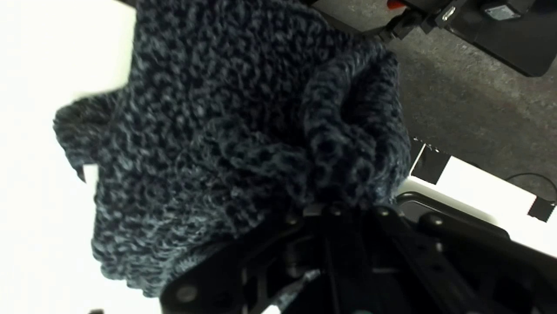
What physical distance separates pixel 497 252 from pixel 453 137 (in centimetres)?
147.2

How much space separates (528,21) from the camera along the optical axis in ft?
1.495

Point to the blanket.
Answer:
(217, 109)

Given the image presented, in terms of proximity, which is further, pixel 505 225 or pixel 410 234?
pixel 505 225

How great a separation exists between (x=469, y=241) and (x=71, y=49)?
0.407 metres

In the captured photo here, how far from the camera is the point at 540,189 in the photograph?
158.0 centimetres

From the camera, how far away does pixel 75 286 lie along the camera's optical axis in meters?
0.419

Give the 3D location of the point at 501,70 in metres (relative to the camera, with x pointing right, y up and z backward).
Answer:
(0.945, 0.372, -1.367)

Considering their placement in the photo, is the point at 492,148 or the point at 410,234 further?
the point at 492,148

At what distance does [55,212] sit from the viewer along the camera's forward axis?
39.0cm

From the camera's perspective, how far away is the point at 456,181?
495 millimetres

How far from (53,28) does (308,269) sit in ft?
1.246

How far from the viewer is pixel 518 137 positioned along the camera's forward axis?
57.75 inches

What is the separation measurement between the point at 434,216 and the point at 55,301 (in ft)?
1.608

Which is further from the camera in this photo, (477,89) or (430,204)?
(477,89)

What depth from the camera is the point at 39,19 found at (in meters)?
0.337

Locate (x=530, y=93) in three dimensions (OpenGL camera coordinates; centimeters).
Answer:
(111.4, 28.4, -142.4)

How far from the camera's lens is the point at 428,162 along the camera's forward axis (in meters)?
0.477
